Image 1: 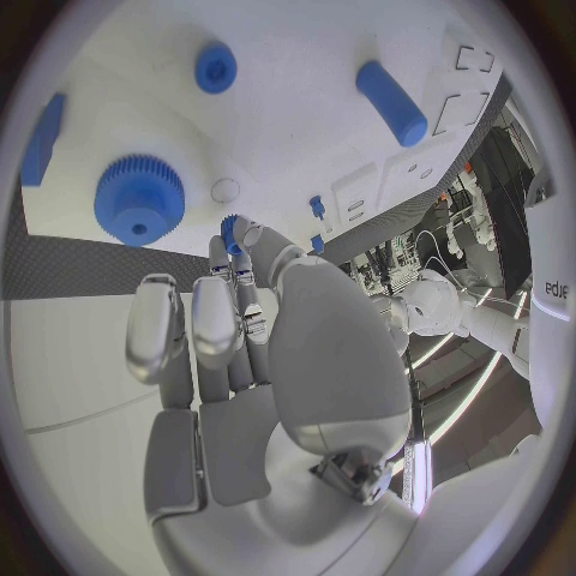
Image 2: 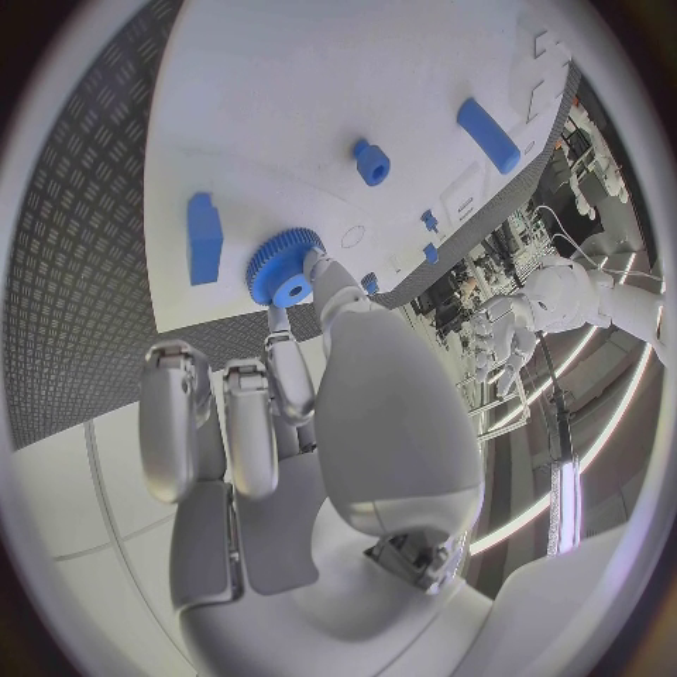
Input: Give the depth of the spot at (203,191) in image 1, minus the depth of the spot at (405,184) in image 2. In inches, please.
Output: -0.8 inches
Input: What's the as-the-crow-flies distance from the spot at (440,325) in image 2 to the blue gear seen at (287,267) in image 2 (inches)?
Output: About 82.4 inches
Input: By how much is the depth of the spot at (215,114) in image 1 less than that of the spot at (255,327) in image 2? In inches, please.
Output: 6.0 inches
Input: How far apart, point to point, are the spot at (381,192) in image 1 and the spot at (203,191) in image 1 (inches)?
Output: About 8.8 inches
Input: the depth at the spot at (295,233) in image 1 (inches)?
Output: About 9.5 inches
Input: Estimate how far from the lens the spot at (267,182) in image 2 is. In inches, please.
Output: About 3.1 inches
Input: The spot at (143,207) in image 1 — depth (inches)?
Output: About 2.6 inches
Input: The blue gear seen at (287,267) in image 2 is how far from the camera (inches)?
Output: About 4.7 inches
